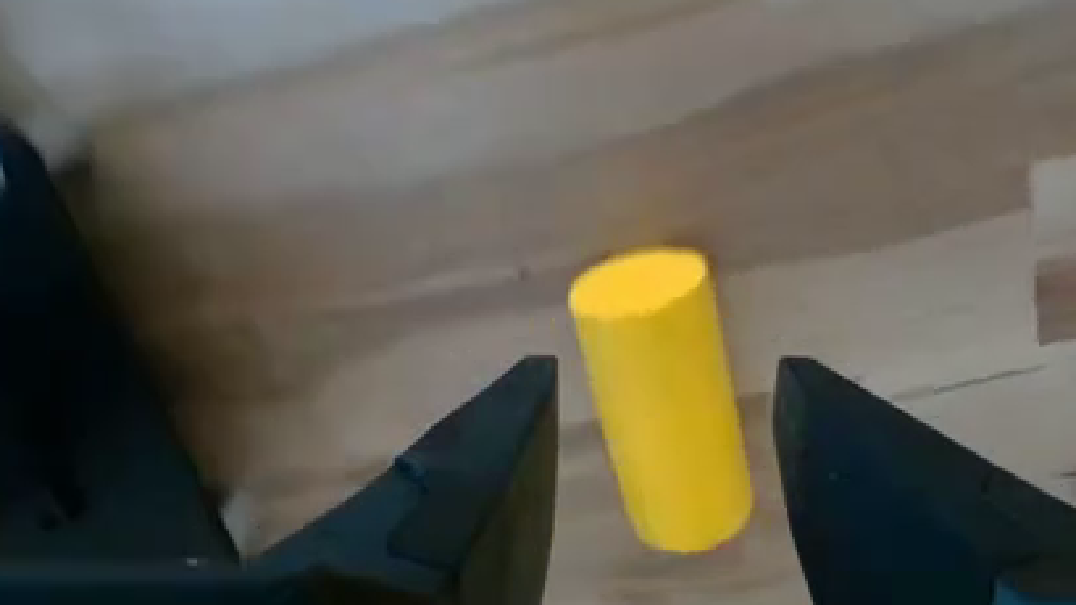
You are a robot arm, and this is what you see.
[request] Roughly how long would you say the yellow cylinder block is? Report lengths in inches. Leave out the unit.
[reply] 2.7
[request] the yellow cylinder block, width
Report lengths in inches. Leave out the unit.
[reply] 1.2
